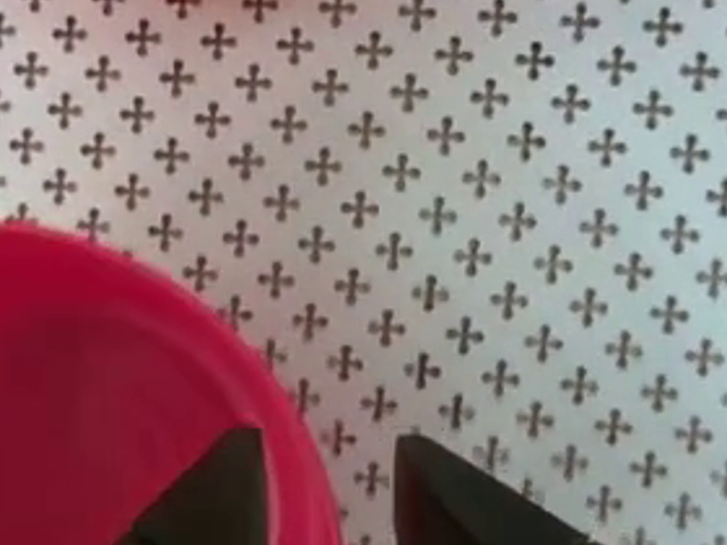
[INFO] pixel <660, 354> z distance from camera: 0.18 metres.
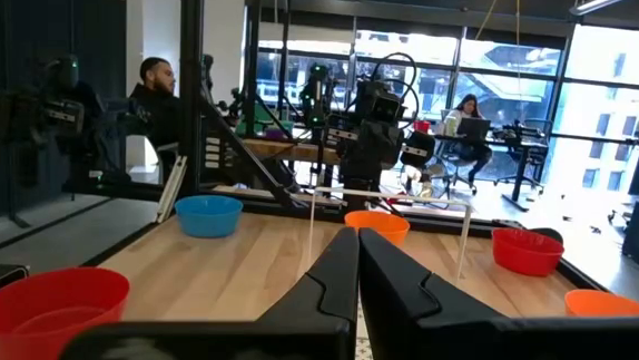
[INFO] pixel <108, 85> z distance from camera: 3.06 metres.
